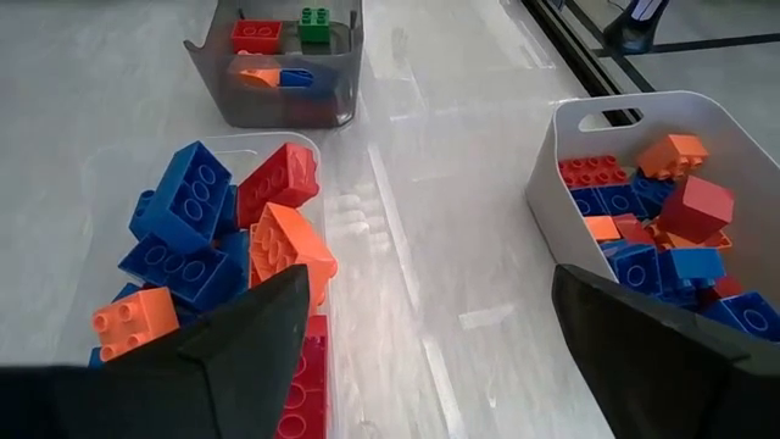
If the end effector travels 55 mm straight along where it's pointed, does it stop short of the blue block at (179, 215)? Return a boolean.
True
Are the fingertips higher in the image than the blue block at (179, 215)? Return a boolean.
False.
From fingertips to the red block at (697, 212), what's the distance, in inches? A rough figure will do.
From the fingertips, the distance to the red block at (697, 212) comes to 10 in.
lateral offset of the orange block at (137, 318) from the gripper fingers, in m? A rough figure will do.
The arm's lateral step to align the jaws with the orange block at (137, 318) is 0.14 m to the left.
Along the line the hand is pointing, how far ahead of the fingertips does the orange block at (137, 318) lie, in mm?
The axial distance from the jaws to the orange block at (137, 318) is 74 mm.
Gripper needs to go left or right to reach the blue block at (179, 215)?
For alignment with the blue block at (179, 215), the direction of travel is left.
